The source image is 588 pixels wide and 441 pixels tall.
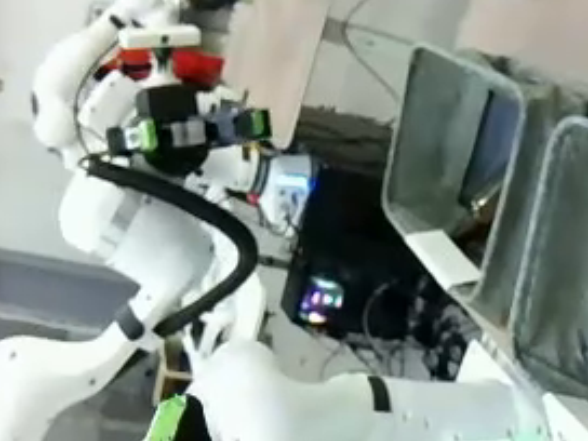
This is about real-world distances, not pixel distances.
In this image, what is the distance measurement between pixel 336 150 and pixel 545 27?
3.613ft

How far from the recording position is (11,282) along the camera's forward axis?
5.297 meters

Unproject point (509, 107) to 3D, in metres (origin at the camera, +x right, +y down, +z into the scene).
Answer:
(0.247, -0.132, 0.881)

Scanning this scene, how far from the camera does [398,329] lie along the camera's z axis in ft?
8.608

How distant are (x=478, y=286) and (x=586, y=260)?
117 mm

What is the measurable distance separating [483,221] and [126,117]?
388 millimetres

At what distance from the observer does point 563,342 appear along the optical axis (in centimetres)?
66.9

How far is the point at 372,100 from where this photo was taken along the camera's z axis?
2.310m

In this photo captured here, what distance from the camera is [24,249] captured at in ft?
18.347

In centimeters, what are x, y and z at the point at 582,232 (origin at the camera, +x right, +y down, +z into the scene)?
(24.6, 1.0, 64.3)

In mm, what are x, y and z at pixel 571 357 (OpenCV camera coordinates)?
(246, 124, 665)

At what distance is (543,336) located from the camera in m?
0.667

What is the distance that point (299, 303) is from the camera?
258.4cm

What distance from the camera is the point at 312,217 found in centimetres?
191.6

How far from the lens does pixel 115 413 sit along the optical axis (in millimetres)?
4519
